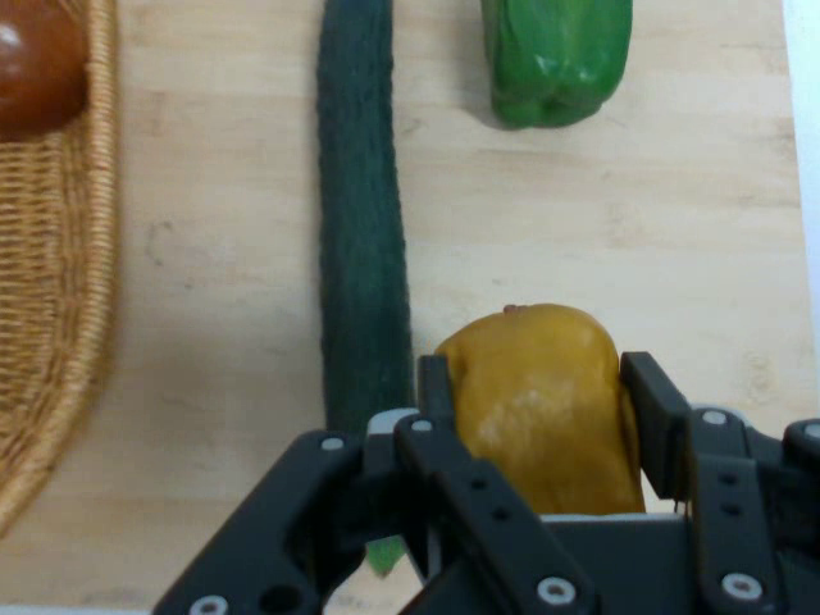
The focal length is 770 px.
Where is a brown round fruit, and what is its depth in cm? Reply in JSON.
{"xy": [37, 71], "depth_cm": 32.3}
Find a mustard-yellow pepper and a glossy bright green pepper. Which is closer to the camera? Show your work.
Mustard-yellow pepper: at (545, 405), depth: about 17.6 cm
Glossy bright green pepper: at (557, 50), depth: about 32.8 cm
Compare the depths: 17.6 < 32.8
Closer to the camera: mustard-yellow pepper
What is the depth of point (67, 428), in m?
0.270
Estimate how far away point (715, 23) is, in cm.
39.5
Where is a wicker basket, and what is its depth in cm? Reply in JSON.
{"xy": [71, 309], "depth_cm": 34.2}
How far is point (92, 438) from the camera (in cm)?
33.5
